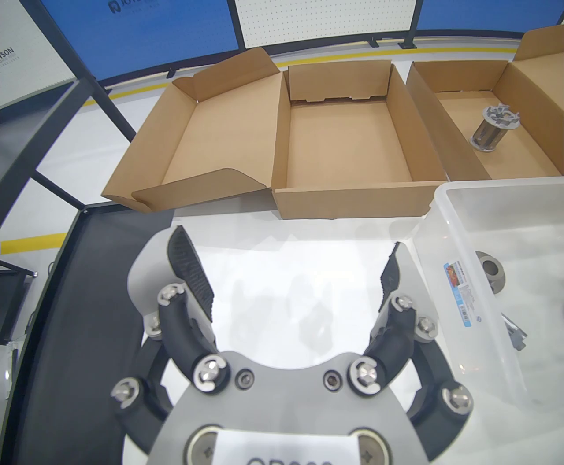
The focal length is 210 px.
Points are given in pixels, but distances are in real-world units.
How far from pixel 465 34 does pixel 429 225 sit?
2355 millimetres

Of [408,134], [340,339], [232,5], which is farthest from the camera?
[232,5]

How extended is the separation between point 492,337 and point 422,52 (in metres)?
2.083

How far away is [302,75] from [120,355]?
2.210 feet

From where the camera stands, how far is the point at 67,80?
31.0 centimetres

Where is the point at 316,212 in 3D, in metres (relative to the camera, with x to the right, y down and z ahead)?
(0.053, -0.030, 0.290)

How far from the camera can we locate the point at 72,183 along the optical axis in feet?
3.682

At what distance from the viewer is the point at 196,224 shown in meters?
0.330

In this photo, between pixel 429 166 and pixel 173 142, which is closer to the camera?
pixel 429 166

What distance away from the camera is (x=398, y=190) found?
24.4 centimetres

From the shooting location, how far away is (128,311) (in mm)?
468

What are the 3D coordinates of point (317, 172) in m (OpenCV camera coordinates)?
(0.066, -0.103, 0.346)

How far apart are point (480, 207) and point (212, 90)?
0.490 m

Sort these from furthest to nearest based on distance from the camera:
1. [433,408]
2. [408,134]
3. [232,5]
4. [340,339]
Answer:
[232,5] > [408,134] > [340,339] > [433,408]

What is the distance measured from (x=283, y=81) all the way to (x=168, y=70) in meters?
2.007

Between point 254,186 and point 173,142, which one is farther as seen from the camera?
point 173,142

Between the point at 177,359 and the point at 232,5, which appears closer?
the point at 177,359

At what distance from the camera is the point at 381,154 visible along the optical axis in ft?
1.138

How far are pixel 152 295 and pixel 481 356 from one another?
249 millimetres

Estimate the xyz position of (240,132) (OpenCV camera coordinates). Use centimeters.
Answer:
(-6.1, -16.5, 33.6)

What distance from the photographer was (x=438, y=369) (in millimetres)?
70

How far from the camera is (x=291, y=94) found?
41.1cm

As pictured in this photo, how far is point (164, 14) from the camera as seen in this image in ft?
4.752
